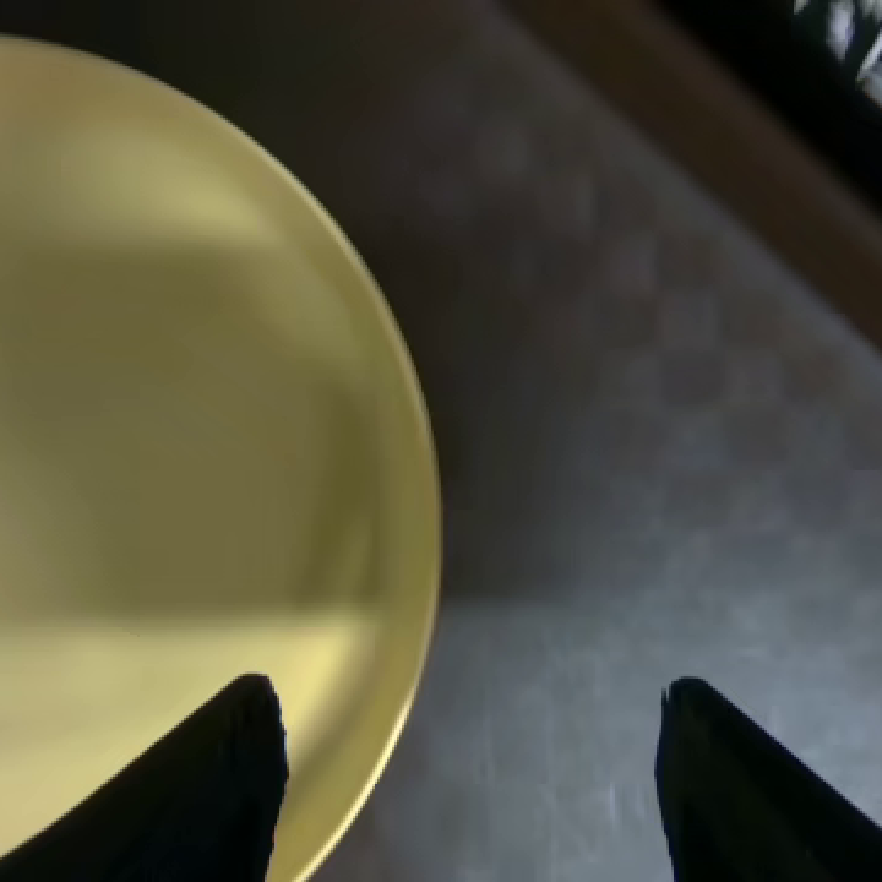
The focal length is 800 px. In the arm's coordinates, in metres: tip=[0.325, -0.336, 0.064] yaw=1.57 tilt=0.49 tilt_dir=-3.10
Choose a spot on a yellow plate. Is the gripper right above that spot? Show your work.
Yellow plate: pixel (52, 474)
Spot straight below the gripper: (463, 618)
Error right in the picture ≈ -0.086 m
Error up in the picture ≈ 0.029 m
Picture right, in the arm's axes = (cos(yaw), sin(yaw)) = (cos(1.57), sin(1.57)) = (0.001, 1.000)
Picture up, in the arm's axes = (-sin(yaw), cos(yaw)) = (-1.000, 0.001)
Move = error right × picture right + error up × picture up = -0.086 × (0.001, 1.000) + 0.029 × (-1.000, 0.001) = (-0.029, -0.086) m
Goal = tip + move = (0.325, -0.336) + (-0.029, -0.086) = (0.296, -0.422) m
Distance to move = √((-0.029)² + (-0.086)²) = 0.091 m
Lined up (within 0.02 m)? 0.091 ≥ 0.02, so no
